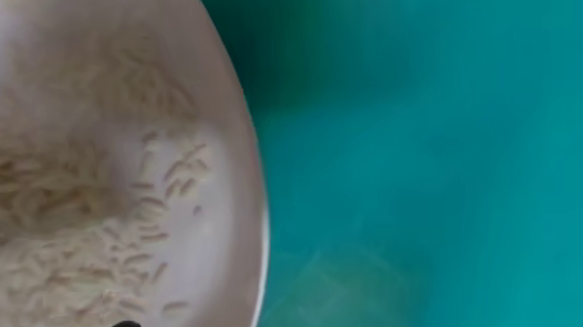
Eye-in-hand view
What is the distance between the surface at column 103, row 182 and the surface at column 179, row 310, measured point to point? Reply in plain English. The actual distance between the surface at column 103, row 182 and the surface at column 179, row 310 is close to 0.04 m.
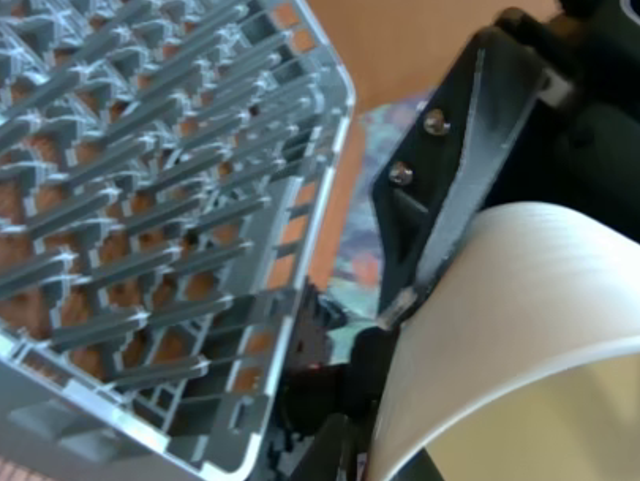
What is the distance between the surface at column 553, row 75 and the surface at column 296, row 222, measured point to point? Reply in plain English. The actual distance between the surface at column 553, row 75 and the surface at column 296, row 222 is close to 0.39 m.
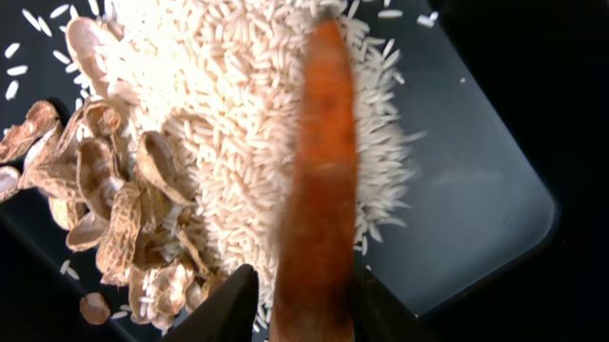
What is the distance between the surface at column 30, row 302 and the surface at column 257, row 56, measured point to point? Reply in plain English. The actual distance between the surface at column 30, row 302 and the surface at column 257, row 56 is close to 0.13 m.
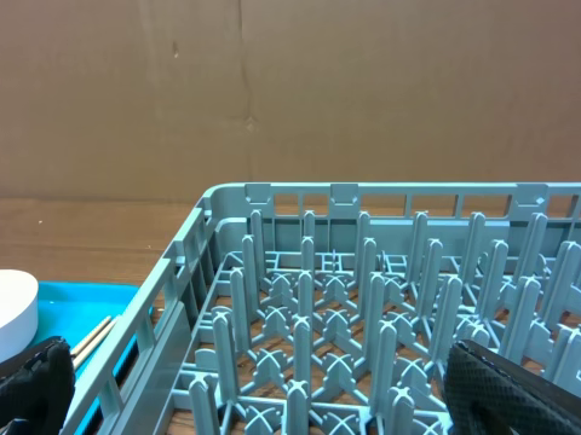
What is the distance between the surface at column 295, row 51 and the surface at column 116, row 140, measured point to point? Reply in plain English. The actual distance between the surface at column 295, row 51 and the surface at column 116, row 140 is close to 0.32 m.
